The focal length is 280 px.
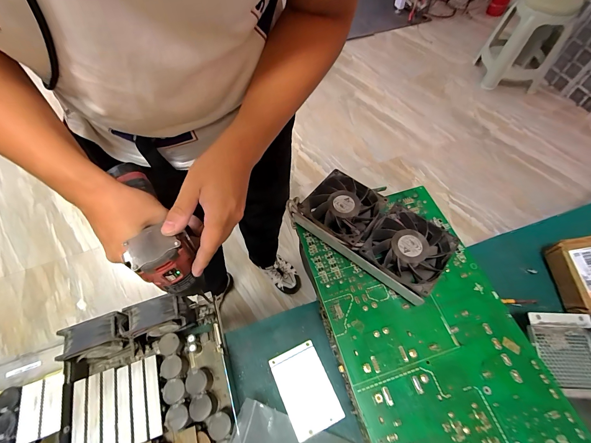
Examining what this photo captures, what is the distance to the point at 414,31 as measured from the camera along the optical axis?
2.14 meters

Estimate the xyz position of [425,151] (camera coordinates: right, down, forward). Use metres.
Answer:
(0.753, -0.407, 1.596)

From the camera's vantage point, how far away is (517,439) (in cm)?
27.6

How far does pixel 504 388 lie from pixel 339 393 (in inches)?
8.03

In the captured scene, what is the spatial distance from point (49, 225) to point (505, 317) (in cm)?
184.1

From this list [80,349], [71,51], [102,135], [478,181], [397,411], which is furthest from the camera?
[478,181]

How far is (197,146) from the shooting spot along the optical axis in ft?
1.41

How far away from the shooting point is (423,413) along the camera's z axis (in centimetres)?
29.2

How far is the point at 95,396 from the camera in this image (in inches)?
14.99

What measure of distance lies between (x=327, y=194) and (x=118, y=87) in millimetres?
262

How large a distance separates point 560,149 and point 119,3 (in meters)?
2.18

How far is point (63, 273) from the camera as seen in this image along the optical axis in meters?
1.28

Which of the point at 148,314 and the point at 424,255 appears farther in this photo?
the point at 148,314

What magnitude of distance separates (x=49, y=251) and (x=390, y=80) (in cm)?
227.6

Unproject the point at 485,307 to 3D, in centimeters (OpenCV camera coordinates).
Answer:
(23.5, 10.6, 34.0)

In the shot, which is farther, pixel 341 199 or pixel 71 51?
pixel 341 199

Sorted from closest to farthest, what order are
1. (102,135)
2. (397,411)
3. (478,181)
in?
(397,411) → (102,135) → (478,181)

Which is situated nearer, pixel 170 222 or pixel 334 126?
pixel 170 222

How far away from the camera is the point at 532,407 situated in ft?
0.95

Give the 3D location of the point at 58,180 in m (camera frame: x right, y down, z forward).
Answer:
(-0.242, -0.042, 0.288)

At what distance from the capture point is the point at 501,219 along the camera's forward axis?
1.38m

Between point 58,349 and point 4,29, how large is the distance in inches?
17.64

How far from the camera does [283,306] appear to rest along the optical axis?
1.18m
